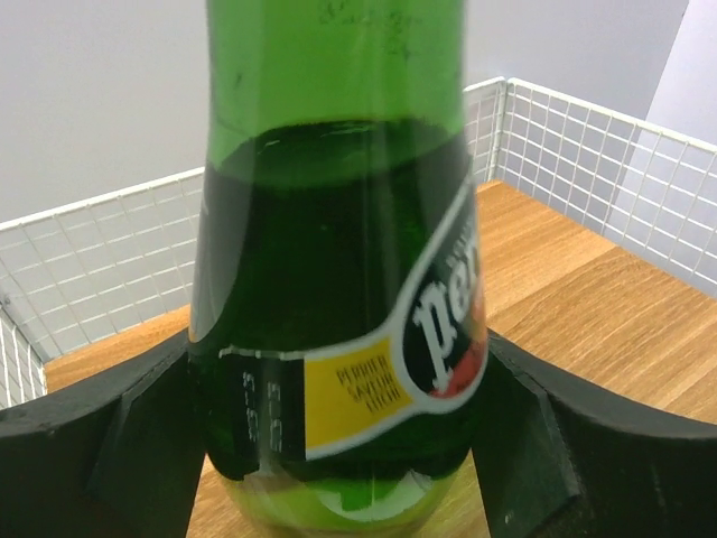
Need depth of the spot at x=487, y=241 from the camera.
11.2 inches.

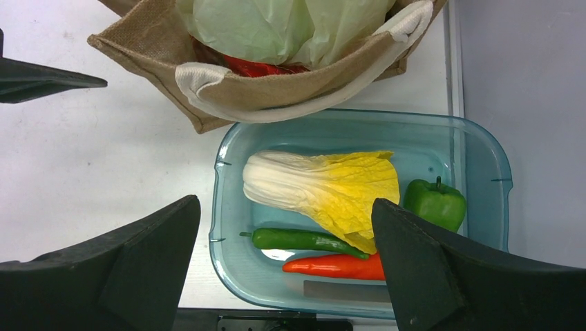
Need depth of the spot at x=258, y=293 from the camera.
14.7 inches.

